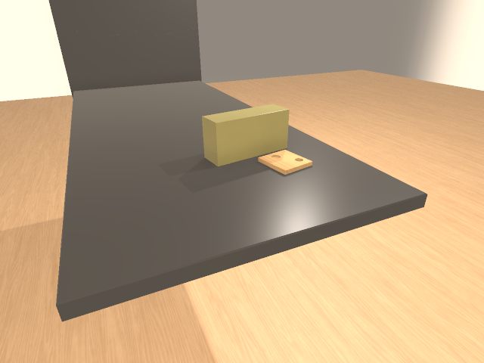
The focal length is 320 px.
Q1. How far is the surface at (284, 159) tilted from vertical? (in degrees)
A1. 90

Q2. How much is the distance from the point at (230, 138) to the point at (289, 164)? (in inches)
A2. 5

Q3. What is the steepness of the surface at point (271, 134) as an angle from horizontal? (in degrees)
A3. 90

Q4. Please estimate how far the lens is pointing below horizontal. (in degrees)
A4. 27

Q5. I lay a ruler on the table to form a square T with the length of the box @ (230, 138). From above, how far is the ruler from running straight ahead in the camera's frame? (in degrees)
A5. 33

